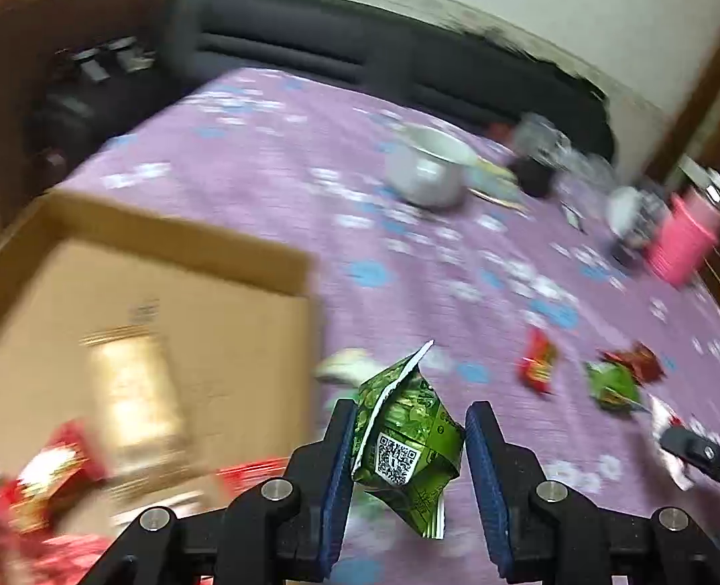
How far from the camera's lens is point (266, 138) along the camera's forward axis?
0.435m

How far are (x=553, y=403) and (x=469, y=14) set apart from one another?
1601 mm

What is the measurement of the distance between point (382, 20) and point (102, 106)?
3.176 feet

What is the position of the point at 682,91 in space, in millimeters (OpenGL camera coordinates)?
(1481, 986, -1322)

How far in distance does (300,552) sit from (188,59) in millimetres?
1565

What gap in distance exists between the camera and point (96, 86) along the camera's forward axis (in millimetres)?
933

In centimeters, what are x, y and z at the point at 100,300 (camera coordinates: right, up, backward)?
(-16.4, -0.4, -22.2)

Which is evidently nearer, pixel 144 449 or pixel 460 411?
pixel 144 449

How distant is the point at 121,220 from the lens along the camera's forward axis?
0.240m

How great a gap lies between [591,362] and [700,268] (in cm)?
110.2

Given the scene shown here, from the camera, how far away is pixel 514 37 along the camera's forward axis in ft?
4.419

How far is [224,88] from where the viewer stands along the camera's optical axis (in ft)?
1.688

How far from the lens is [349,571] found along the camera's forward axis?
0.533 ft

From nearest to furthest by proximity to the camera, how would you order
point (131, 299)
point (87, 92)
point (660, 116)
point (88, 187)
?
point (131, 299) → point (88, 187) → point (87, 92) → point (660, 116)

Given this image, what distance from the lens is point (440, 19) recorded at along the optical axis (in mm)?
1345

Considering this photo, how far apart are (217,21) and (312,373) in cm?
151.2

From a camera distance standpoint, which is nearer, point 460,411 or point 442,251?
point 460,411

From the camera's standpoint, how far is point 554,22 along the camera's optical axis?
1276 mm

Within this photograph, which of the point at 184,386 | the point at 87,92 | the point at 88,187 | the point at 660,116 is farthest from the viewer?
the point at 660,116

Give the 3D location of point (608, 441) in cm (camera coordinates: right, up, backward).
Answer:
(18.7, -11.5, -25.8)

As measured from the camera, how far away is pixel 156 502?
0.504ft

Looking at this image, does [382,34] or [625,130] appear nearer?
[382,34]

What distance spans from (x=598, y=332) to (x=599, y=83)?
162.9 centimetres
